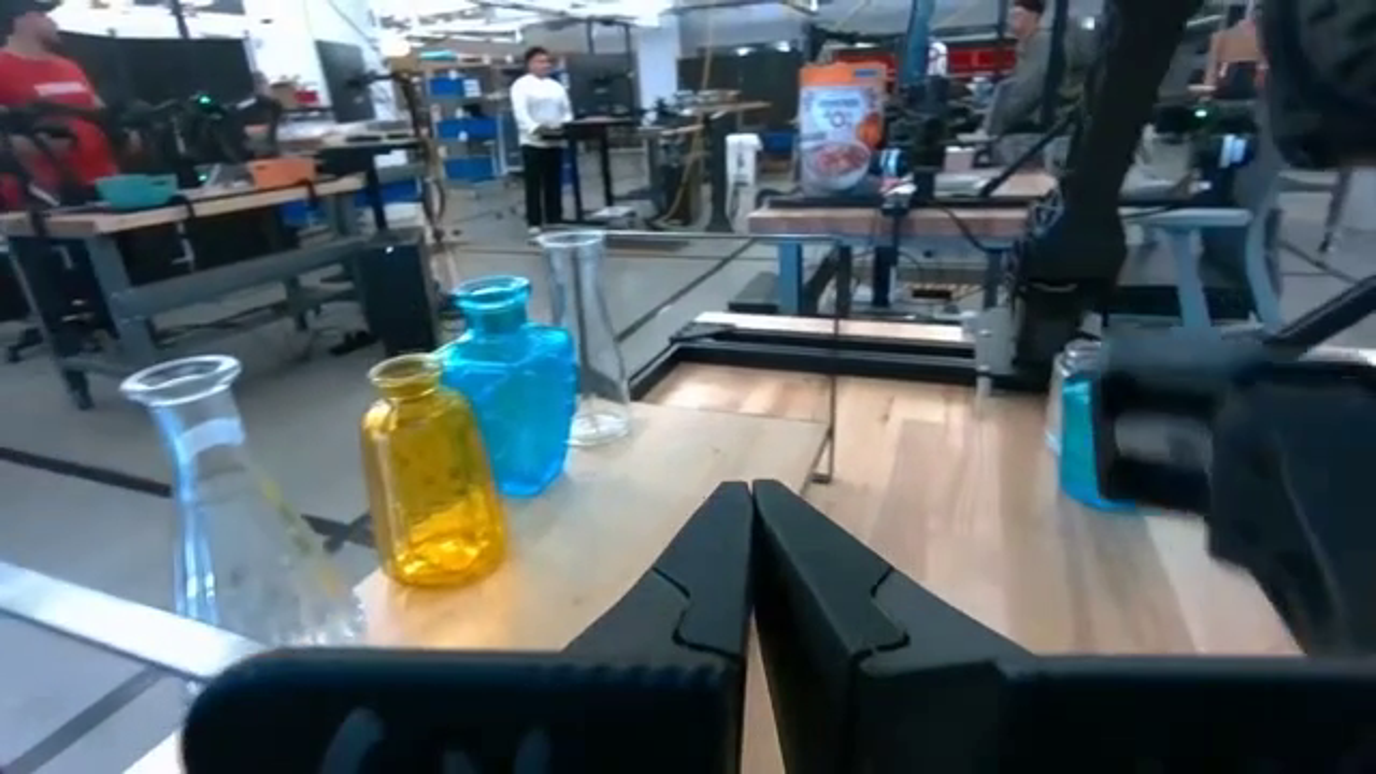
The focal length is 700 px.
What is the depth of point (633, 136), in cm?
525.3
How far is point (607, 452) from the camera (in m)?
0.483
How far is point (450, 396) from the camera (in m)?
0.342
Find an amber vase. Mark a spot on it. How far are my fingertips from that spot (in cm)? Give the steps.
Where the fingertips would meet: pixel (757, 514), depth ≈ 11.0 cm
Amber vase: pixel (433, 486), depth ≈ 33.6 cm
Ahead = object depth - fingertip depth = 33.6 - 11.0 = 22.6 cm
Right of the fingertips ≈ -13.5 cm
Down from the fingertips ≈ 2.6 cm
Distance = sqrt(ahead^2 + right^2 + down^2) = sqrt(22.6^2 + (-13.5)^2 + 2.6^2) = 26.5 cm
